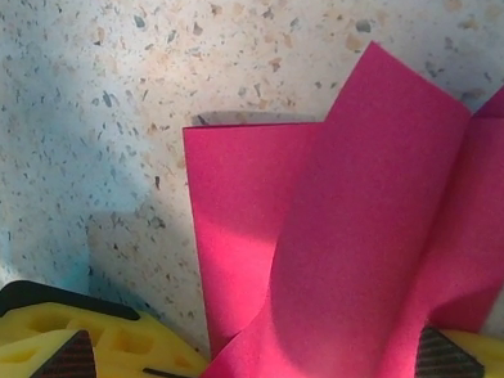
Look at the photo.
[request] whats the distance to the paper at pixel (365, 224) from the gripper fingers
[reply] 3.3 cm
